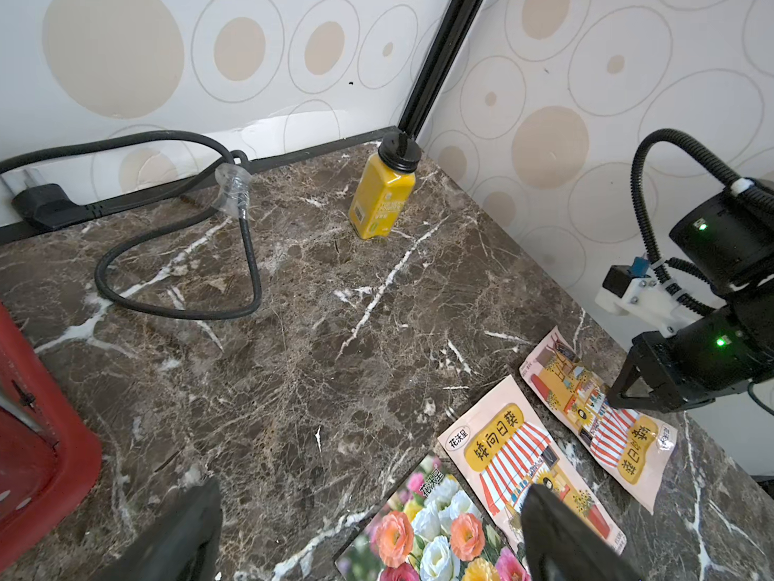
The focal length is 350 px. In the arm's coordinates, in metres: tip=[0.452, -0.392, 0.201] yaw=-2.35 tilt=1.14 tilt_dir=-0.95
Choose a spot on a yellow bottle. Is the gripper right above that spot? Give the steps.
Yellow bottle: pixel (390, 179)
Where the gripper would land: (274, 555)
Offset right in the image ~ 0.058 m
Offset up in the image ~ 0.288 m
Image right, in the arm's axes = (cos(yaw), sin(yaw)) = (cos(-2.35), sin(-2.35)) = (-0.703, -0.711)
Image up, in the arm's axes = (-sin(yaw), cos(yaw)) = (0.711, -0.703)
Move = offset right * image right + offset up * image up = 0.058 * (-0.703, -0.711) + 0.288 * (0.711, -0.703) = (0.164, -0.244) m
New position = tip + move = (0.452, -0.392) + (0.164, -0.244) = (0.616, -0.636) m
Length of the move = sqrt(0.164**2 + (-0.244)**2) = 0.294 m
Lined up (within 0.02 m)? 0.294 >= 0.02, so no
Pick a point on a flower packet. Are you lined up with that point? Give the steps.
Flower packet: pixel (628, 439)
Where the gripper would land: (274, 555)
Offset right in the image ~ 0.380 m
Offset up in the image ~ 0.107 m
Image right, in the arm's axes = (cos(yaw), sin(yaw)) = (cos(-2.35), sin(-2.35)) = (-0.703, -0.711)
Image up, in the arm's axes = (-sin(yaw), cos(yaw)) = (0.711, -0.703)
Move = offset right * image right + offset up * image up = 0.380 * (-0.703, -0.711) + 0.107 * (0.711, -0.703) = (-0.191, -0.345) m
New position = tip + move = (0.452, -0.392) + (-0.191, -0.345) = (0.261, -0.737) m
Length of the move = sqrt((-0.191)**2 + (-0.345)**2) = 0.394 m
Lined up (within 0.02 m)? 0.394 >= 0.02, so no
